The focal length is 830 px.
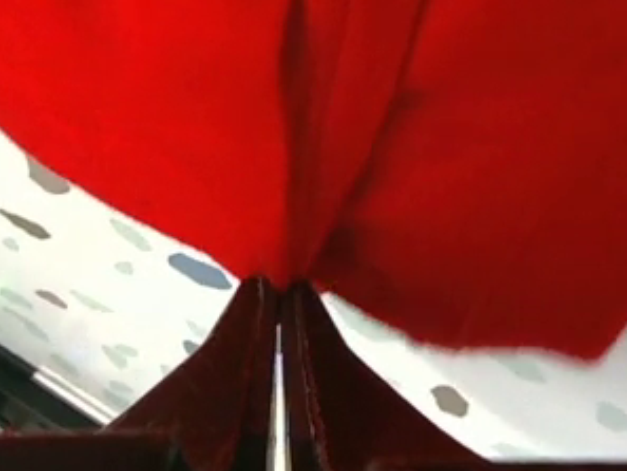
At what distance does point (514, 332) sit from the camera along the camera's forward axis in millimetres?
139

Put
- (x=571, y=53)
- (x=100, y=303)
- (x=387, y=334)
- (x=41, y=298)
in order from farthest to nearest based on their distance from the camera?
(x=41, y=298) → (x=100, y=303) → (x=387, y=334) → (x=571, y=53)

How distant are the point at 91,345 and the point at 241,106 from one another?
0.555 ft

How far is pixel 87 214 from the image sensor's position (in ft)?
0.615

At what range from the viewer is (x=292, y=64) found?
0.366ft

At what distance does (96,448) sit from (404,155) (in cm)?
8.6

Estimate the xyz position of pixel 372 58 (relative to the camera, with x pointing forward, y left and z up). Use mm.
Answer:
(103, -7, 22)

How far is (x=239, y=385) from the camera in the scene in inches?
3.65

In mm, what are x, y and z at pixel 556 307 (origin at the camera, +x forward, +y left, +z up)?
(129, -37, -11)

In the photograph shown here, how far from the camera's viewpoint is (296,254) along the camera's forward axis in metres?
0.135

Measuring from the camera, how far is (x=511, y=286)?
0.129 meters

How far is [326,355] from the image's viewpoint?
10.3 centimetres

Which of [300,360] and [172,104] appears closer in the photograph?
[300,360]

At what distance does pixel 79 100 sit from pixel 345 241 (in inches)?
2.04

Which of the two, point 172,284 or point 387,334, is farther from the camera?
point 172,284

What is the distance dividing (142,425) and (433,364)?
10.1cm

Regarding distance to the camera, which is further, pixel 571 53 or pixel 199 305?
pixel 199 305

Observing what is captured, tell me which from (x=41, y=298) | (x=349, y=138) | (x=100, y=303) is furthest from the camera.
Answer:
(x=41, y=298)

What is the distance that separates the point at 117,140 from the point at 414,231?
5.6cm

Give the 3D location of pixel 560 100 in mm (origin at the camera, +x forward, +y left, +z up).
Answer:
(99, -29, 16)

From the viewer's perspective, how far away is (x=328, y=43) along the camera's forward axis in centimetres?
10.6

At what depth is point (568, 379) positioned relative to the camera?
6.09 inches
